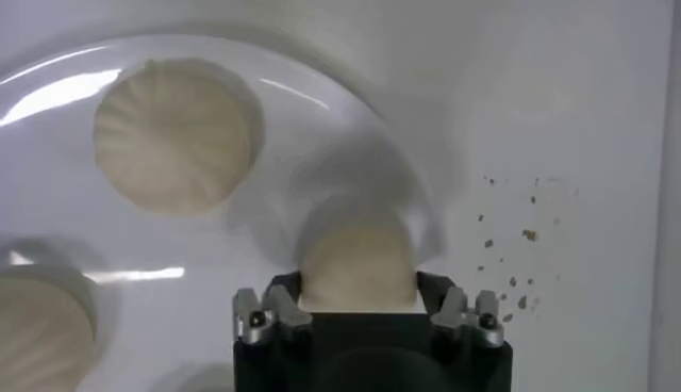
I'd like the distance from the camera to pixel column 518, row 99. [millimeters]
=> 286 mm
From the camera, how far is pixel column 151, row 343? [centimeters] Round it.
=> 21 cm
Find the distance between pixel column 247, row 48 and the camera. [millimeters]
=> 201 mm
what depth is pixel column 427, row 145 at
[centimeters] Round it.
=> 26 cm
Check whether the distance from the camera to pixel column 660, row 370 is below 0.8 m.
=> Yes
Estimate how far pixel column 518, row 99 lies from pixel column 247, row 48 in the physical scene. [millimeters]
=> 215 mm
